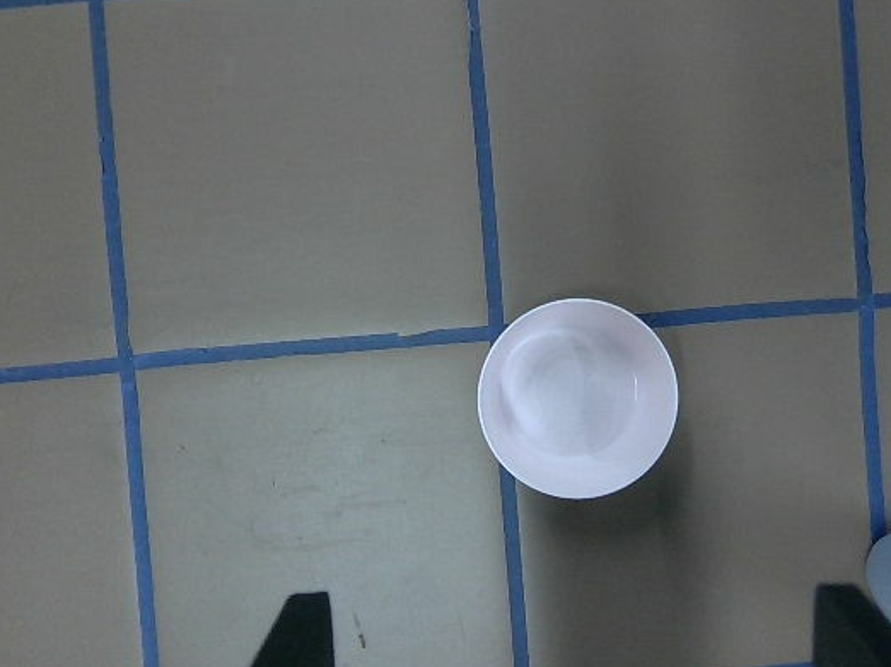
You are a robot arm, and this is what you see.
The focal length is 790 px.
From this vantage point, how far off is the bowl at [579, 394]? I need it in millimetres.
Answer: The camera sees the bowl at [579, 394] at a depth of 513 millimetres.
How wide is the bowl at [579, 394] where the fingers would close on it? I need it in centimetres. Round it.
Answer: To grasp the bowl at [579, 394], the gripper must open about 12 centimetres.
